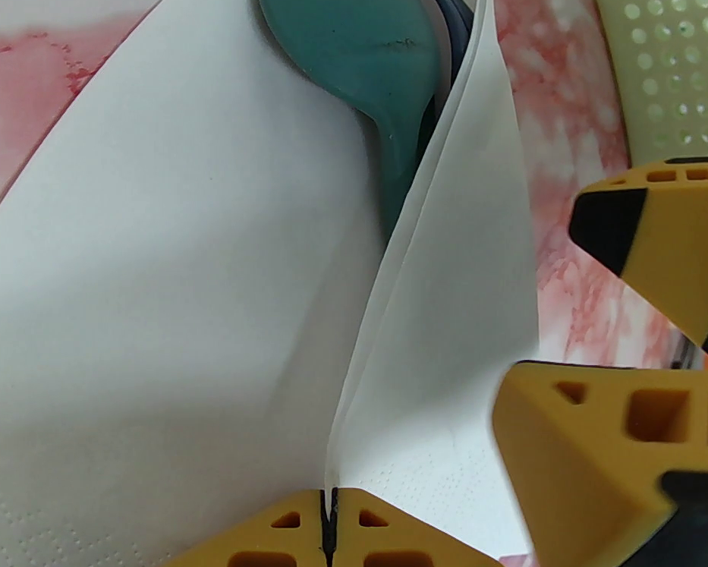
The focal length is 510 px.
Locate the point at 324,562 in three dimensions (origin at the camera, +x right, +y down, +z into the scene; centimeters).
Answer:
(-0.4, 4.1, 6.8)

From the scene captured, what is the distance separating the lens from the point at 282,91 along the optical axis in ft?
0.29

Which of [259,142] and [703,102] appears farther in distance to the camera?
[703,102]

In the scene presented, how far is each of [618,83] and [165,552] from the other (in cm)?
29.8

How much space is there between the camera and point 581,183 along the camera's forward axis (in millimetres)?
198

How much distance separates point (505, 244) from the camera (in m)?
0.12

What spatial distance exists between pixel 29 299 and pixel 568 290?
181 mm

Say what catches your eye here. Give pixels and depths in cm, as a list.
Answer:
- darker fork [459, 29]: 10.6 cm
- paper napkin [121, 338]: 6.9 cm
- teal spoon [349, 27]: 8.7 cm

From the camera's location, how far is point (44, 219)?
0.196 feet

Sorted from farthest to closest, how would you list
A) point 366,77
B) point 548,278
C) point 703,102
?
1. point 703,102
2. point 548,278
3. point 366,77

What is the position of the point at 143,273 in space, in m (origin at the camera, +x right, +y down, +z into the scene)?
(-0.031, -0.001, 0.071)

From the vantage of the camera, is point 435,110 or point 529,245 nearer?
point 435,110

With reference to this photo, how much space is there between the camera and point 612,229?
13.1 cm

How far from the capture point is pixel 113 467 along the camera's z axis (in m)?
0.07

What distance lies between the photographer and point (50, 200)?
60 mm

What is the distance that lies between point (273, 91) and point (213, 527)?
78mm

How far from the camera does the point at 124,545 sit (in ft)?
0.22

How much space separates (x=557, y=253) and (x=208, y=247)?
13.9 cm
